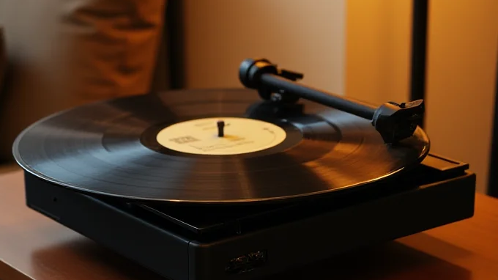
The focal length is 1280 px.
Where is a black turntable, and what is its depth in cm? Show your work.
Position in the image: (241, 177)
Edge pixels: (25, 177), (472, 177)
Span in the image = 472 - 25 = 447 px
Physical span: about 31.4 cm
Distance from the camera = focal length * physical span / span in the image = 1280 * 31.4 / 447 = 89.9 cm
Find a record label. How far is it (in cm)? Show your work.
Position in the image: (223, 144)
Edge pixels: (156, 138), (285, 135)
Span in the image = sqrt((285 - 156)^2 + (138 - 135)^2) = 129 px
Physical span: about 9.8 cm
Distance from the camera = focal length * physical span / span in the image = 1280 * 9.8 / 129 = 97.2 cm
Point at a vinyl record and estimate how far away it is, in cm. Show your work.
Position in the image: (203, 156)
Edge pixels: (16, 144), (423, 153)
Span in the image = sqrt((423 - 16)^2 + (153 - 144)^2) = 407 px
Physical span: about 29.6 cm
Distance from the camera = focal length * physical span / span in the image = 1280 * 29.6 / 407 = 93.1 cm
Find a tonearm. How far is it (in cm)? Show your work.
Position in the image: (292, 91)
Edge pixels: (239, 72), (417, 124)
Span in the image = sqrt((417 - 239)^2 + (124 - 72)^2) = 185 px
Physical span: about 13.9 cm
Distance from the camera = focal length * physical span / span in the image = 1280 * 13.9 / 185 = 96.2 cm
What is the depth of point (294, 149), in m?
0.92
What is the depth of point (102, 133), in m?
0.98
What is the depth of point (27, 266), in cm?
94.7
